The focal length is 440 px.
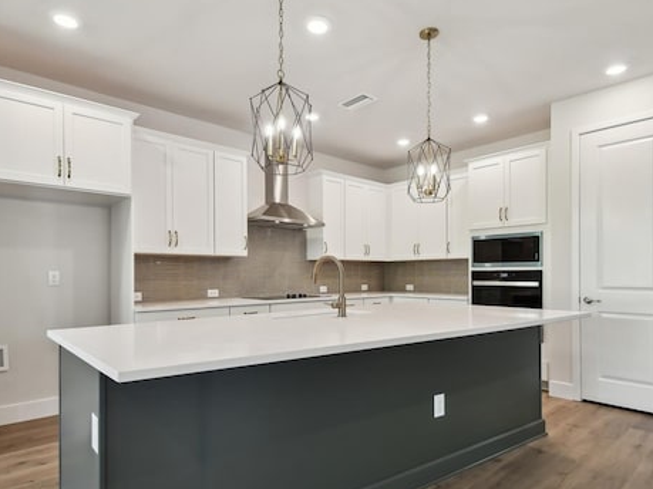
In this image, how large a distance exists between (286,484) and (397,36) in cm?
272

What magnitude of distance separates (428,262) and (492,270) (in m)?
1.44

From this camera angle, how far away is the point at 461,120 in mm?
4602

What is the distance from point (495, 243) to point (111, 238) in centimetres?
372

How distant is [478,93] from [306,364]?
305 cm

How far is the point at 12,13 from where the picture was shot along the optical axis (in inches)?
109

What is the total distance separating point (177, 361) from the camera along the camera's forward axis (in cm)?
131

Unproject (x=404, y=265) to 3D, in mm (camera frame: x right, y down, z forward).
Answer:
(1124, 302, 6283)

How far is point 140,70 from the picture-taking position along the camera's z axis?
11.5ft

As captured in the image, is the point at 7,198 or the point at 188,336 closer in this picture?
the point at 188,336

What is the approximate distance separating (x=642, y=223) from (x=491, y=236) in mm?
1387

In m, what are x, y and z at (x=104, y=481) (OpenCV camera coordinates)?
(-0.73, 0.78, 1.44)

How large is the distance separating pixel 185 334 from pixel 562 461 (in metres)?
2.33

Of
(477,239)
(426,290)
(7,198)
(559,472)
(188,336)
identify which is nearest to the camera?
(188,336)

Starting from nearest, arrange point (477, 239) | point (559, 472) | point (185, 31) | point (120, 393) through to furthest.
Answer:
point (120, 393) → point (559, 472) → point (185, 31) → point (477, 239)

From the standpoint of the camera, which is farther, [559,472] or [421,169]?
[421,169]

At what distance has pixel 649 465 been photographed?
2497mm

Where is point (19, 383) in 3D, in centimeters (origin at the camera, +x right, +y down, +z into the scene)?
(-241, 109, 349)

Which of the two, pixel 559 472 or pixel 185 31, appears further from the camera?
pixel 185 31

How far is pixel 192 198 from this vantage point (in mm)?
4061

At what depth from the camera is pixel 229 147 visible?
4724mm

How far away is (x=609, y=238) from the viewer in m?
3.65

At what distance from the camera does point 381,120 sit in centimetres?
461
